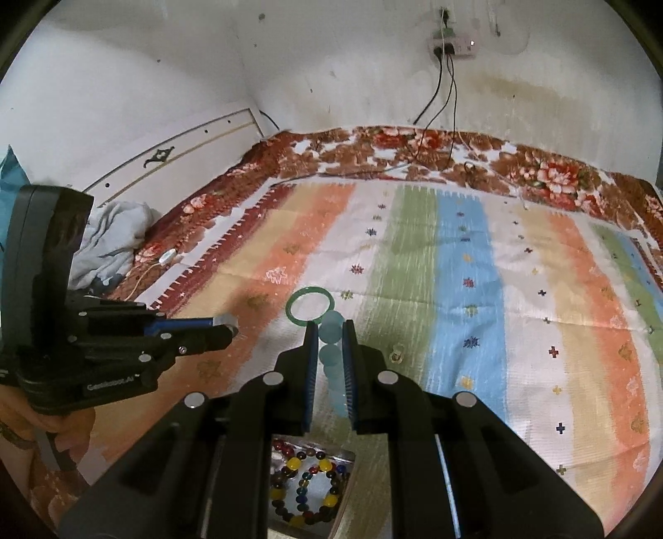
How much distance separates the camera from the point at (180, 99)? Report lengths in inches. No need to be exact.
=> 29 inches.
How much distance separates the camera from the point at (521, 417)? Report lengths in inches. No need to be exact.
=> 8 inches.
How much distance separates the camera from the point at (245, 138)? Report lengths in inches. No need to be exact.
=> 42 inches.
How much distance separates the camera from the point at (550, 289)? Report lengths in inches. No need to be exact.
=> 13 inches.
